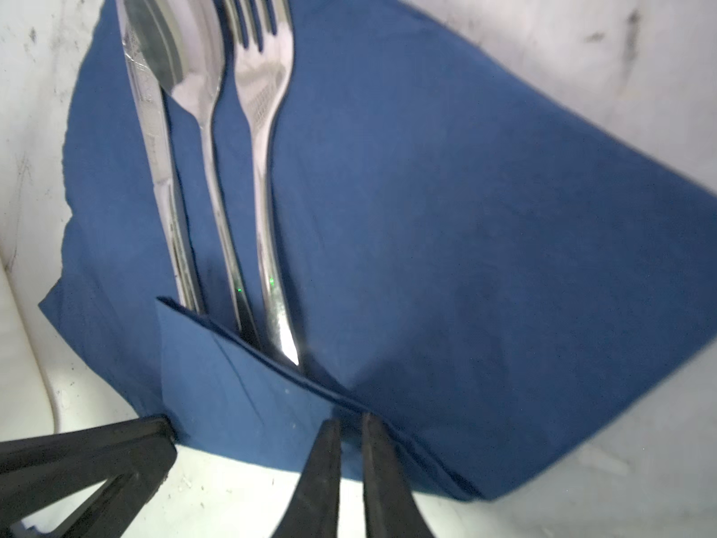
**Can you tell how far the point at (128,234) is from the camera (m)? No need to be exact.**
The point at (128,234) sits about 0.13 m away.

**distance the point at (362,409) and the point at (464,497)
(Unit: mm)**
That's roughly 35 mm.

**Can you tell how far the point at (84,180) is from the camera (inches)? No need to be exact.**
Its depth is about 5 in.

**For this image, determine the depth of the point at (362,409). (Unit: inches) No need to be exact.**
4 in or so.

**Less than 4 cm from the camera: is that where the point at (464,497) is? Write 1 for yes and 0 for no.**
0

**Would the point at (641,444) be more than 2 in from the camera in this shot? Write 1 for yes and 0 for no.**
1

